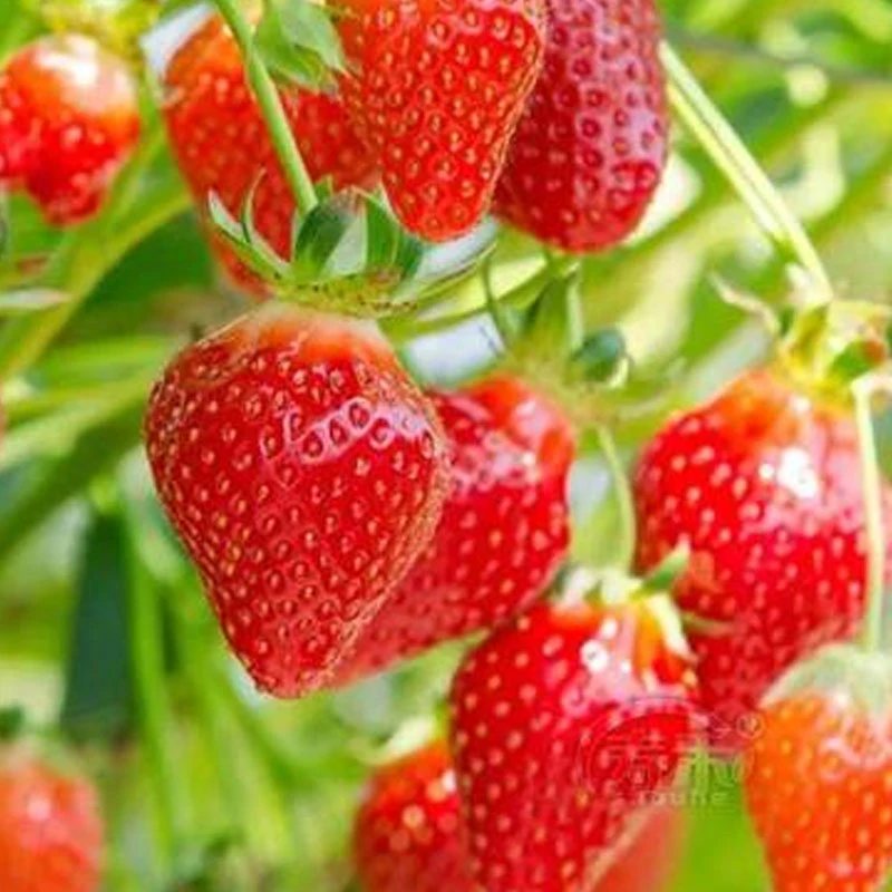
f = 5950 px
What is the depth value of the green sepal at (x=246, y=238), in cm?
around 66.1 cm
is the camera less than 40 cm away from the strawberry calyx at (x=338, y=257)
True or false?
false
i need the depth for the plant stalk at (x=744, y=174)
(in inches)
around 28.2 in
